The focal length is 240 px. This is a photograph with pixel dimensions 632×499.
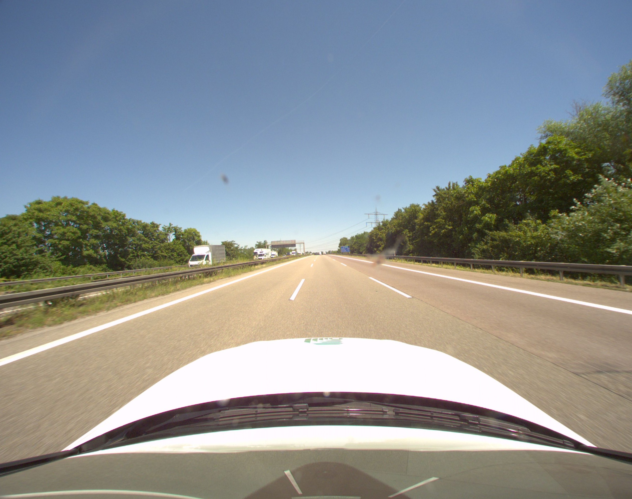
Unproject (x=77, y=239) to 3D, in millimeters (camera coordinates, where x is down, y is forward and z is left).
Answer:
(-1070, 29716, 30500)

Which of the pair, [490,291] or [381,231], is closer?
[490,291]

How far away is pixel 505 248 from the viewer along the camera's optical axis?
17.3 meters

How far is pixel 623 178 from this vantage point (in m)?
13.1

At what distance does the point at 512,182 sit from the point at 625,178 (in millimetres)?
10683

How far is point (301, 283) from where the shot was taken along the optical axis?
37.8ft

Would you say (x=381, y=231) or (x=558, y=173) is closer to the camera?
(x=558, y=173)

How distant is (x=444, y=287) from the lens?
9.16m

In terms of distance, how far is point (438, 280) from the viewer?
11322 millimetres

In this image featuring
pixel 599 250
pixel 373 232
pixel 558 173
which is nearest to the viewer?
pixel 599 250

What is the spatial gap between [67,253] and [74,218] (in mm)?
4298

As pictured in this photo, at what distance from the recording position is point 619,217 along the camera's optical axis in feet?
36.1

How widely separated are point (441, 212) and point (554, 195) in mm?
9107

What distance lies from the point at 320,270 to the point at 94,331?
605 inches

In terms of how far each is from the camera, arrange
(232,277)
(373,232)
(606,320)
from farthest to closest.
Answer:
(373,232) > (232,277) > (606,320)

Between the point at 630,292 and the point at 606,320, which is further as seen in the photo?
the point at 630,292

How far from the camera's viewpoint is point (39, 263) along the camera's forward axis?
89.0 feet

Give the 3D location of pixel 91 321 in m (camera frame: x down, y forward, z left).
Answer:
(1.76, 5.78, 5.61)

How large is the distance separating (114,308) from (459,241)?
26104 millimetres

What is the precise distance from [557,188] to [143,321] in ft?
77.1

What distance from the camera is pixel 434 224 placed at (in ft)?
86.7

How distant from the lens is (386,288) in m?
9.29

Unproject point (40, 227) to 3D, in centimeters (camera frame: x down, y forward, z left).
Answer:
(-235, 2805, 3316)
